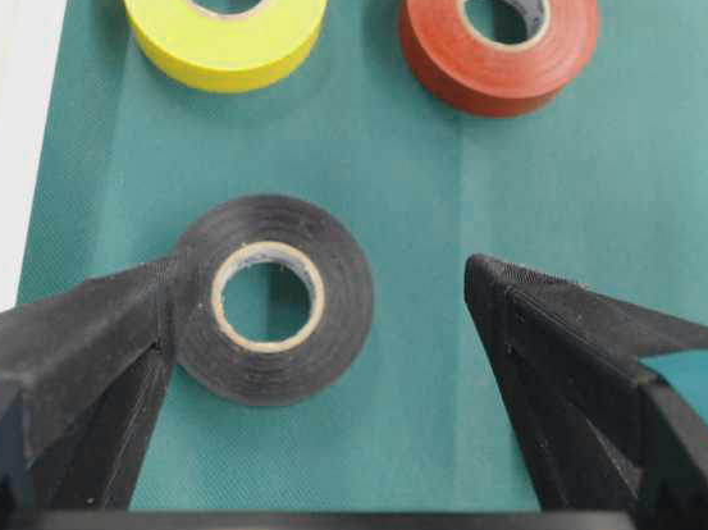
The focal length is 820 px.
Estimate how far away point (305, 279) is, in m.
0.275
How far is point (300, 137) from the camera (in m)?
0.296
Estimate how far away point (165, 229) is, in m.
0.281
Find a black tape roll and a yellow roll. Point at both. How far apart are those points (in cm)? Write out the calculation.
Black tape roll: at (246, 232), depth ≈ 26.6 cm
Yellow roll: at (218, 53), depth ≈ 28.2 cm
Offset across the image ≈ 6.3 cm
Depth offset = 28.2 - 26.6 = 1.6 cm
Total distance = √(offset across the image² + depth offset²) = √(6.3² + 1.6²) = 6.5 cm
